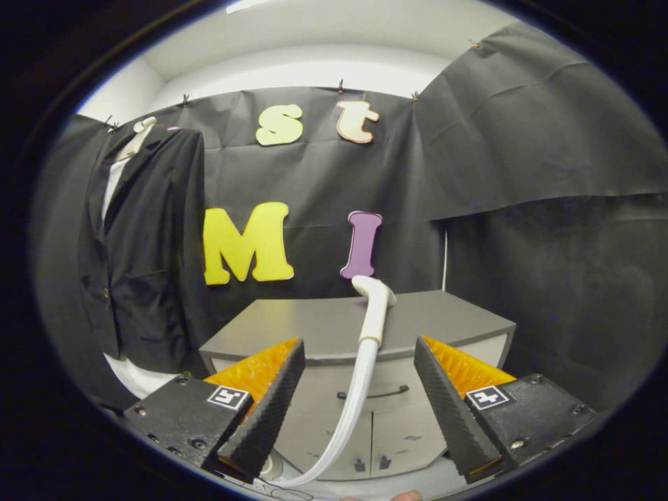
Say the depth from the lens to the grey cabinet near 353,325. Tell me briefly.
Roughly 387mm.
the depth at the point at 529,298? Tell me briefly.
I'd estimate 394mm.
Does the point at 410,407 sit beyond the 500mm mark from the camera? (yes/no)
no
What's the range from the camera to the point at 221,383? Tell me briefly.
Its depth is about 79mm.
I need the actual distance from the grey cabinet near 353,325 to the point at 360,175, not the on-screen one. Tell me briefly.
About 701mm.
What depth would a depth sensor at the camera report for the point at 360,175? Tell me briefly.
Maybe 866mm.
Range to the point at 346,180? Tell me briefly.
It's roughly 858mm from the lens.
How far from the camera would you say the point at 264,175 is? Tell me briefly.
Maybe 777mm.
